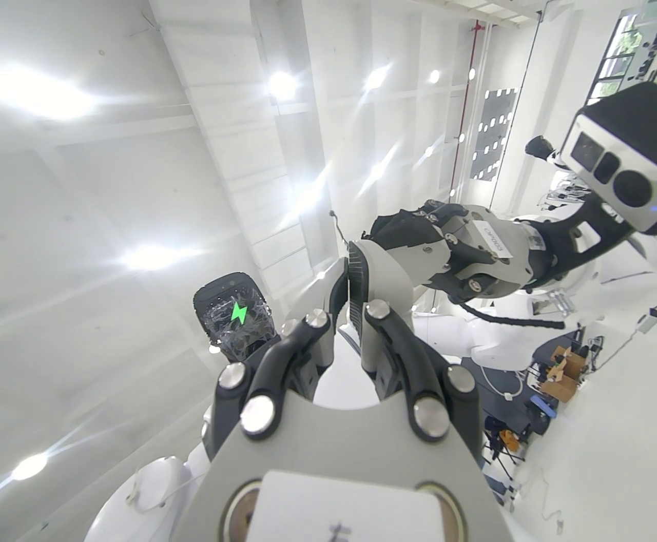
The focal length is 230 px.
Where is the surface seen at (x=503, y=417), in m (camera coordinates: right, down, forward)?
(2.942, 3.116, 4.356)

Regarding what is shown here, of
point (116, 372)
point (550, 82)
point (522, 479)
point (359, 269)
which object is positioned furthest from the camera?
point (550, 82)

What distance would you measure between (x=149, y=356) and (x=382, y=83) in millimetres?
7250

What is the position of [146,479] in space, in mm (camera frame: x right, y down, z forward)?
(-294, 329, 331)

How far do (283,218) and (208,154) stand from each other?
5.475 ft

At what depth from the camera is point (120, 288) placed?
12.212 ft

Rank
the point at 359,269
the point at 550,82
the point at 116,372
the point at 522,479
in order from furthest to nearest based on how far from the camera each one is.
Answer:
the point at 550,82
the point at 116,372
the point at 522,479
the point at 359,269

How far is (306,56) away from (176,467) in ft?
17.739

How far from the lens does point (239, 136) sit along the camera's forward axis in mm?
3906

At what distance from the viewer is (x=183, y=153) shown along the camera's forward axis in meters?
3.740

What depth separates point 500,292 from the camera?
17.5 centimetres

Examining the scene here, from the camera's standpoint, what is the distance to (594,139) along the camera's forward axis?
0.119 m

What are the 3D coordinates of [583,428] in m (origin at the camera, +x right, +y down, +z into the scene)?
(2.635, 1.960, 2.559)

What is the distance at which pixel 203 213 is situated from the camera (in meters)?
4.156

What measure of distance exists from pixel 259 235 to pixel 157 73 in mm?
2758

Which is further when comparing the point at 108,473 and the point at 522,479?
the point at 108,473

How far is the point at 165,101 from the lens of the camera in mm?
3407

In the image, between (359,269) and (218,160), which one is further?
(218,160)

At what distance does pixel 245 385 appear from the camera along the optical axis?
0.068m

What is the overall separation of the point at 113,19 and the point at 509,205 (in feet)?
29.448

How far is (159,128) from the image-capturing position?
346.6 cm

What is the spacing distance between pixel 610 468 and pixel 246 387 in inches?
130.19

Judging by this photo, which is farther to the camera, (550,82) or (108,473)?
(550,82)
